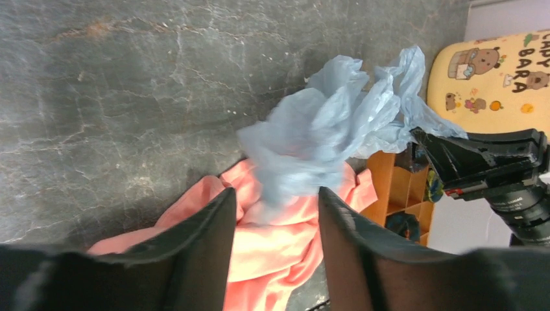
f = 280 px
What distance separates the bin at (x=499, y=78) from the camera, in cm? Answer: The camera is 52.4 cm from the bin at (x=499, y=78).
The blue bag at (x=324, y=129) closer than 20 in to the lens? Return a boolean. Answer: true
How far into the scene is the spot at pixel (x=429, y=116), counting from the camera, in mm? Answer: Depth: 344 mm.
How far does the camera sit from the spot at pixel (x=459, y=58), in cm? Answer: 58.5 cm.
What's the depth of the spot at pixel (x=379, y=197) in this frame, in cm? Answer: 48.1 cm, roughly.
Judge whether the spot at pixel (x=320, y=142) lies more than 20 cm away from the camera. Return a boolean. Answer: true
